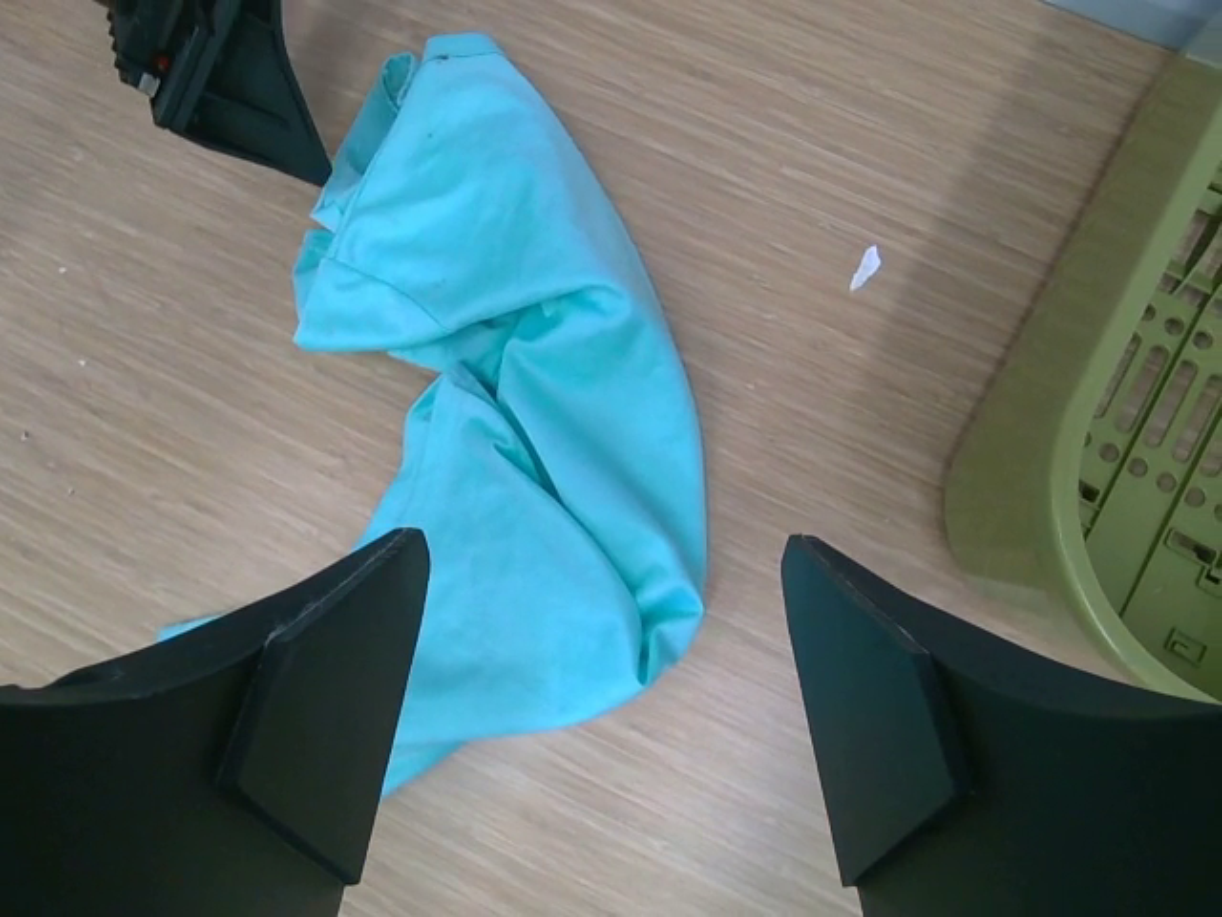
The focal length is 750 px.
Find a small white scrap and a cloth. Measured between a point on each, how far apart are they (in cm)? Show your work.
Small white scrap: pixel (871, 258), depth ≈ 42.4 cm
Cloth: pixel (472, 256), depth ≈ 38.8 cm
Offset in the image plane ≈ 22.0 cm
Depth offset = 42.4 - 38.8 = 3.6 cm
Distance = √(offset in the image plane² + depth offset²) = √(22.0² + 3.6²) = 22.3 cm
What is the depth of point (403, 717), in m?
0.38
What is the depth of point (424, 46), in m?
0.45
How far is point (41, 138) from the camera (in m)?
0.46
